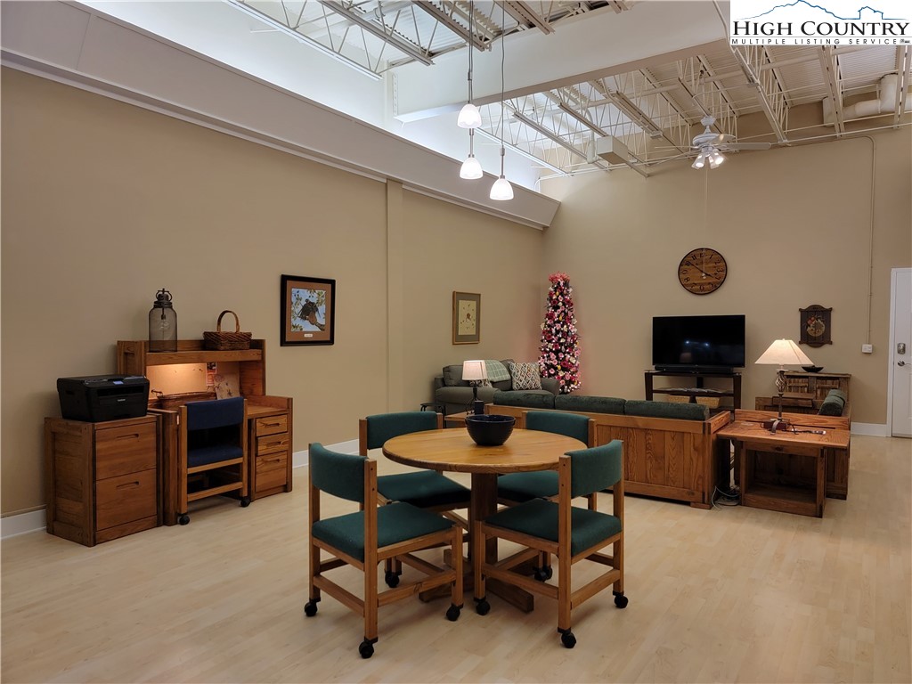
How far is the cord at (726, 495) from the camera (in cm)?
487.0
